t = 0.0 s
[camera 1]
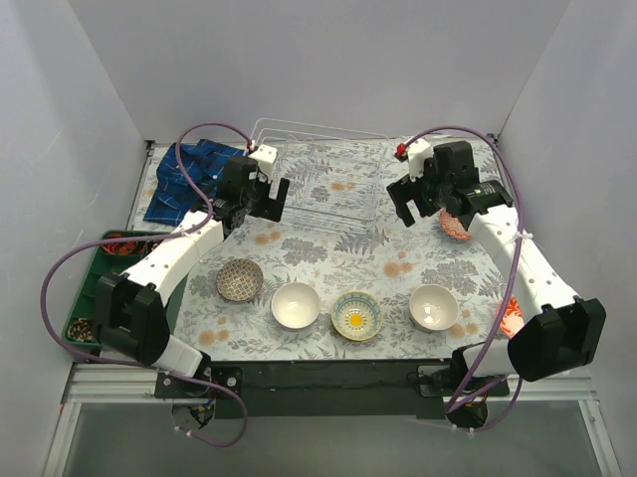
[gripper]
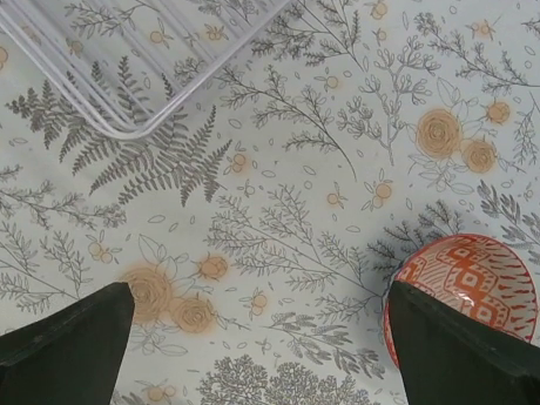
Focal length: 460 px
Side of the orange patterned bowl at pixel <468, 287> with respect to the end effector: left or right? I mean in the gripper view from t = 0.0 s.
right

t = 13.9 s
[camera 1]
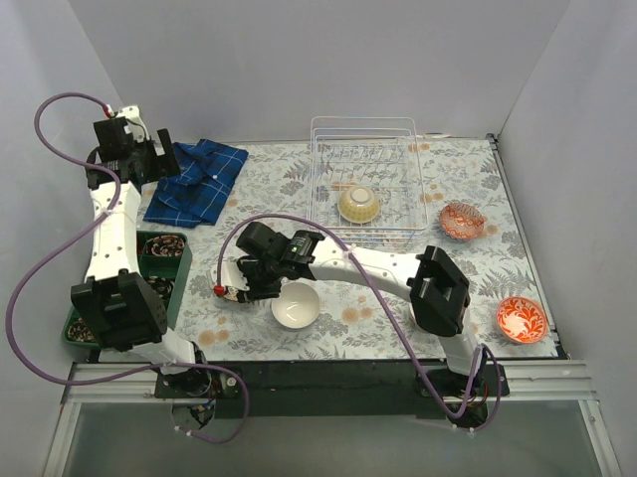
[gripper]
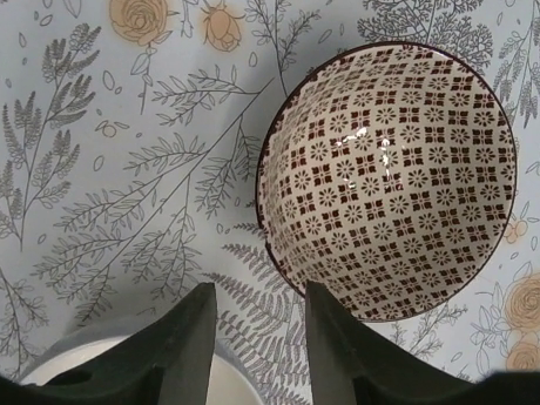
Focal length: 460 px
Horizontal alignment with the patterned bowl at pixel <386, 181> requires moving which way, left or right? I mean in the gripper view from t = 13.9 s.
right

